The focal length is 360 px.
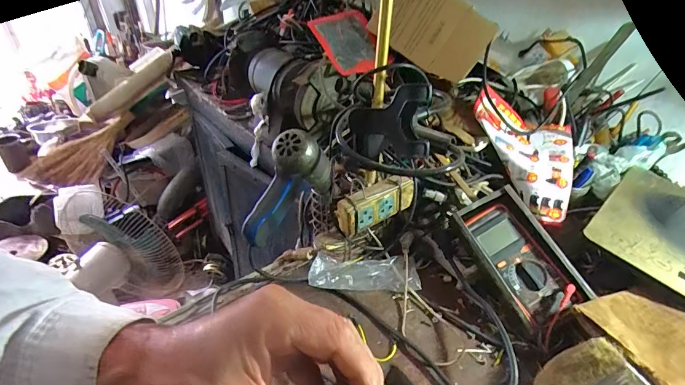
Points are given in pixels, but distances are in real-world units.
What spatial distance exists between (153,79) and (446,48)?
3.404ft

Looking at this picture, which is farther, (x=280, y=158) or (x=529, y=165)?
(x=529, y=165)

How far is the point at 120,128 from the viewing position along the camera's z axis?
151.7 cm

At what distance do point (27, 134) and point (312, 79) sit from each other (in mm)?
2050

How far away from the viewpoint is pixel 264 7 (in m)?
0.917

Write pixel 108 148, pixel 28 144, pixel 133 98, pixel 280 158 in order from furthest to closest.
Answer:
pixel 28 144 → pixel 108 148 → pixel 133 98 → pixel 280 158

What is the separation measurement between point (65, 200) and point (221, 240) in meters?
0.609

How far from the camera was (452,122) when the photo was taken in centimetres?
76.6

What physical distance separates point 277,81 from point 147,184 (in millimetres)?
1166

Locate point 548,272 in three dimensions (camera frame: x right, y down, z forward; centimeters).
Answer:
(30.1, 11.7, 53.1)

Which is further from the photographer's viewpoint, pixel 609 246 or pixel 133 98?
pixel 133 98

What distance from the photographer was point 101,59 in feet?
5.137

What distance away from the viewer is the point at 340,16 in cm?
70.7

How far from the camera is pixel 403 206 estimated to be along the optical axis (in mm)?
604

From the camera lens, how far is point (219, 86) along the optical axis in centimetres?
101.2

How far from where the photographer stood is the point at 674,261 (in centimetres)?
52.3

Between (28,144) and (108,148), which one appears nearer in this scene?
(108,148)

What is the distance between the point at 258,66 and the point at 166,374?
2.349ft

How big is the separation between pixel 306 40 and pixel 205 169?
0.772 m

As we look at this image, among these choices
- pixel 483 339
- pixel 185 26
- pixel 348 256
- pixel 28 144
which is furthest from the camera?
pixel 28 144

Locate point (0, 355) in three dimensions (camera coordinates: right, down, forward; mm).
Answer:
(-203, 97, 216)

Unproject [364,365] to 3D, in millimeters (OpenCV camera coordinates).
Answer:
(12, 96, 202)

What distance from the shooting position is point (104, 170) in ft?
5.392
